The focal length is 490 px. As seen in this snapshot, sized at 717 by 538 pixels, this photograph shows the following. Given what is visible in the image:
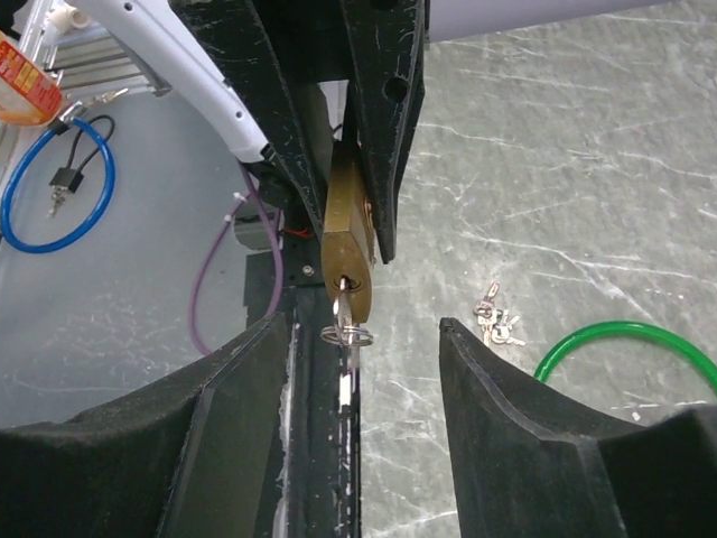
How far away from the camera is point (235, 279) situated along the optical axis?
0.577 m

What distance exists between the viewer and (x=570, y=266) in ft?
1.631

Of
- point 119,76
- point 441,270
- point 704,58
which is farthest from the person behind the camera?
point 119,76

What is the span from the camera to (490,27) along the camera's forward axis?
667mm

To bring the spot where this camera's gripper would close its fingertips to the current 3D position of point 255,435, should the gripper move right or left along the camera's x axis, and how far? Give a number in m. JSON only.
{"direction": "left", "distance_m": 0.024}

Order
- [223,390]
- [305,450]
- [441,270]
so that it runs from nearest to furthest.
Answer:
[223,390]
[305,450]
[441,270]

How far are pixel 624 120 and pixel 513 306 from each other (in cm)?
26.9

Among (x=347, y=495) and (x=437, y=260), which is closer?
(x=347, y=495)

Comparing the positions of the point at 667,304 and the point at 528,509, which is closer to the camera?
the point at 528,509

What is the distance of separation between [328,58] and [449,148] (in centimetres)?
44.1

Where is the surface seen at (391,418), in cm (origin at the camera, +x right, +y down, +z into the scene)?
(3.3, 14.6, 47.5)

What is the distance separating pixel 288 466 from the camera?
0.476m

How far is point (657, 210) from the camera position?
0.501 metres

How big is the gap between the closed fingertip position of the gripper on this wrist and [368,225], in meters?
0.048

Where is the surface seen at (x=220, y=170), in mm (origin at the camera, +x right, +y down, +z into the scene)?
(-184, -131, 655)

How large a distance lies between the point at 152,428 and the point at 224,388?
0.025m

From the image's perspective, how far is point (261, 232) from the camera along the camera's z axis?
0.589 meters

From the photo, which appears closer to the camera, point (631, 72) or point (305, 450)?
point (305, 450)

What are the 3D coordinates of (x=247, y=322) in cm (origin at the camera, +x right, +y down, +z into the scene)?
(-12.4, 6.0, 55.1)

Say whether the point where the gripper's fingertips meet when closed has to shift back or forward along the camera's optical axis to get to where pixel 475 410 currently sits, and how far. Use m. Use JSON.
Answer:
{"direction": "back", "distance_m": 0.062}

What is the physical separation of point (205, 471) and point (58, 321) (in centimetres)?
63.5

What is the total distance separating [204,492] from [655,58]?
0.702 m

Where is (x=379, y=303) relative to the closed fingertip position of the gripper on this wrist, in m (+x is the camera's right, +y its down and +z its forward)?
(0.022, 0.019, 0.380)

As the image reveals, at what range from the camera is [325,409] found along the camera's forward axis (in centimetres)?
49.3

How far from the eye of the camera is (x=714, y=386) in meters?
0.418

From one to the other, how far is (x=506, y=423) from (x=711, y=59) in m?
0.692

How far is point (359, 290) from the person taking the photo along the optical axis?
175 mm
